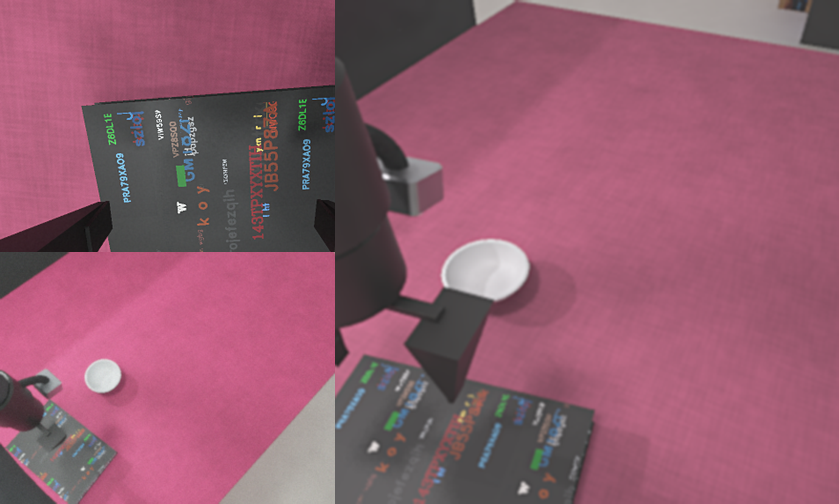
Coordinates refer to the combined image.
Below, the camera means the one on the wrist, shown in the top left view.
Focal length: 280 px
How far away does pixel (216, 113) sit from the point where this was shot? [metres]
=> 0.169 m
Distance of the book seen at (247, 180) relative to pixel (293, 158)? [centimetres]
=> 3.2 cm
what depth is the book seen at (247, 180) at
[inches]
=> 6.8 in
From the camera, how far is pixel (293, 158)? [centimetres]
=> 16.6 cm
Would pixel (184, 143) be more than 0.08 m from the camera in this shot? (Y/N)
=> Y
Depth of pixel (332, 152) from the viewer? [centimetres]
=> 16.2 cm
